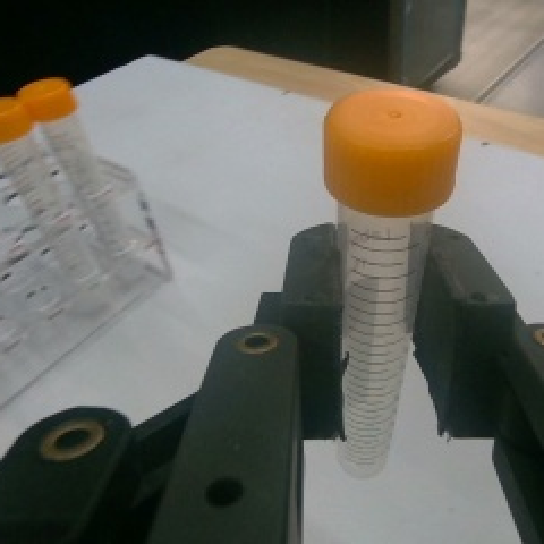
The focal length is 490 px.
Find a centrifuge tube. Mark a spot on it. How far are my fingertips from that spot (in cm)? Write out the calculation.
Where the fingertips would meet: at (380, 300), depth: about 11.2 cm
Centrifuge tube: at (46, 96), depth: about 20.6 cm
Forward = object depth - fingertip depth = 20.6 - 11.2 = 9.4 cm
Right of the fingertips: about -13.3 cm
Down from the fingertips: about -8.1 cm
Straight-line distance = sqrt(forward^2 + right^2 + down^2) = sqrt(9.4^2 + (-13.3)^2 + (-8.1)^2) = 18.2 cm
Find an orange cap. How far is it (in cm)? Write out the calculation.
Pixel: (393, 128)
Opposite edges: (393, 89), (393, 216)
Apparent span = 216 - 89 = 127 px
Physical span: about 1.8 cm
Distance = focal length * physical span / apparent span = 490 * 1.8 / 127 = 6.9 cm
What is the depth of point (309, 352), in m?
0.079
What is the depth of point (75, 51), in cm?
88.7
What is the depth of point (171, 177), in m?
0.374
